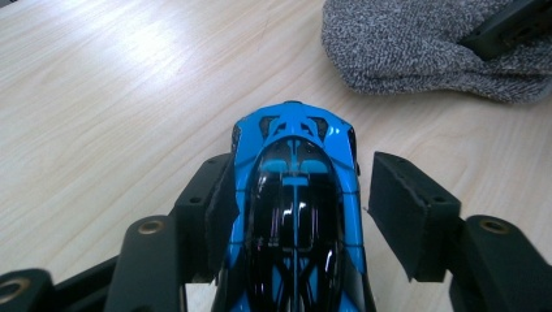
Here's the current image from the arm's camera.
[INFO] camera distance pixel 81,154 minus pixel 358,221: 4.4 centimetres
[INFO] the car at 296,195 camera distance: 12.3 centimetres
[INFO] pixel 330,85 z-depth: 20.0 centimetres
[INFO] depth of pixel 244,148: 14.7 centimetres
[INFO] pixel 452,109 distance to camera: 18.9 centimetres
[INFO] pixel 457,118 camera range: 18.5 centimetres
[INFO] estimated depth of pixel 306,89: 19.9 centimetres
[INFO] the car at 296,195 to pixel 452,109 straight line: 13.7 centimetres
